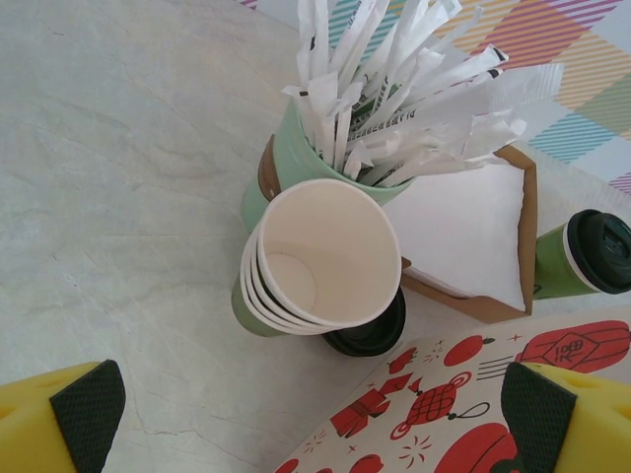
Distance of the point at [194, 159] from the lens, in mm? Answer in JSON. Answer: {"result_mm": 380}
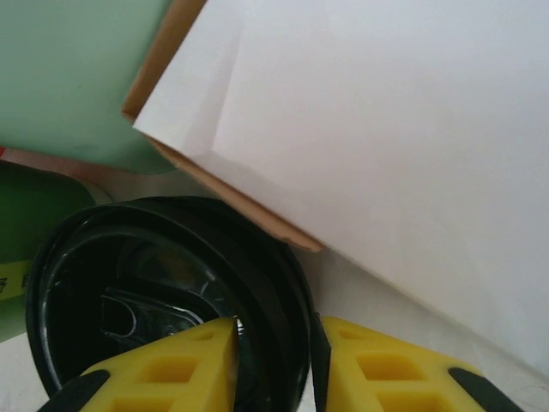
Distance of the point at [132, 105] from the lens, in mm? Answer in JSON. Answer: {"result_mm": 88}
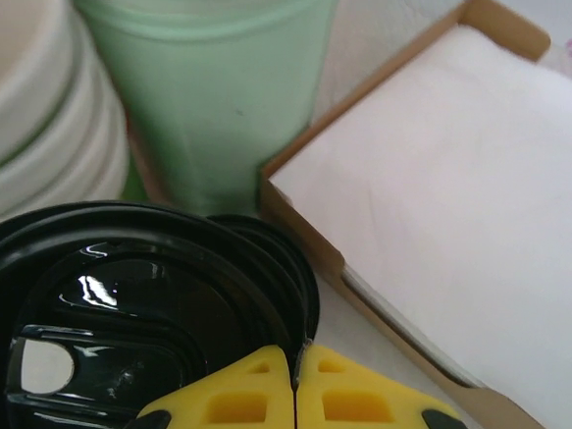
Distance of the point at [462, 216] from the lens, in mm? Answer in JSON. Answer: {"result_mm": 206}
